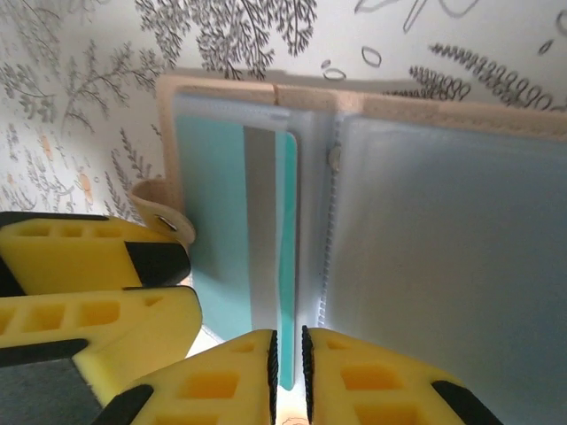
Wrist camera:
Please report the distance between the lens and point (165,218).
It's about 13.2 cm away.
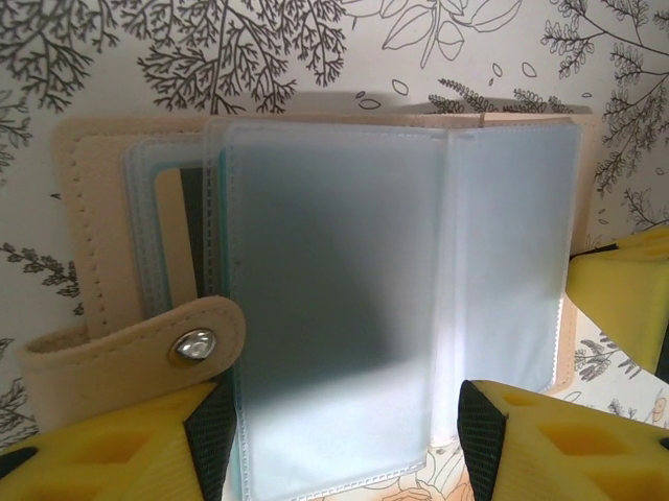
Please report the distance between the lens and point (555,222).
It's about 13.4 cm away.
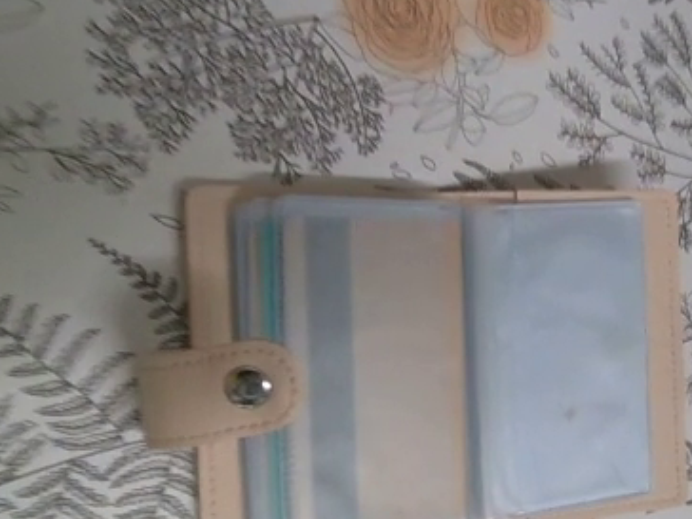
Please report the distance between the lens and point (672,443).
It's about 23.7 cm away.
